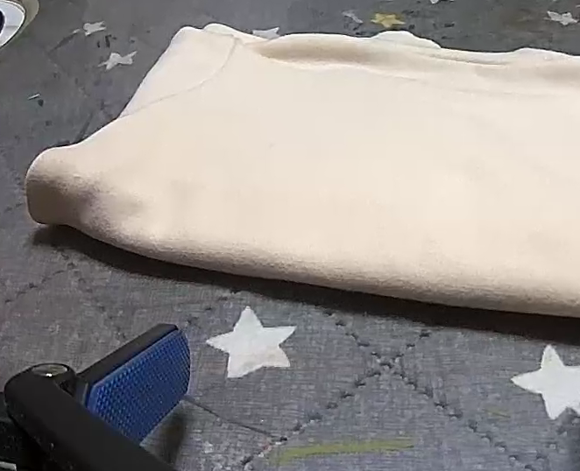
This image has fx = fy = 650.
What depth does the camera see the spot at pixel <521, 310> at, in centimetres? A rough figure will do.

Roughly 18 centimetres.

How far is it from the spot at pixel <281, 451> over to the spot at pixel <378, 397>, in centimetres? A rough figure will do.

Roughly 3 centimetres.

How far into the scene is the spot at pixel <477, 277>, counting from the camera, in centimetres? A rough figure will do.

Roughly 18 centimetres.

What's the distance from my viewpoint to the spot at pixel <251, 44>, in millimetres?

Roughly 311 millimetres.

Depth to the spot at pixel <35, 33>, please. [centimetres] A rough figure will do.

Roughly 42 centimetres.

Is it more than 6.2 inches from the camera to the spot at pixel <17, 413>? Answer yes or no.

No.

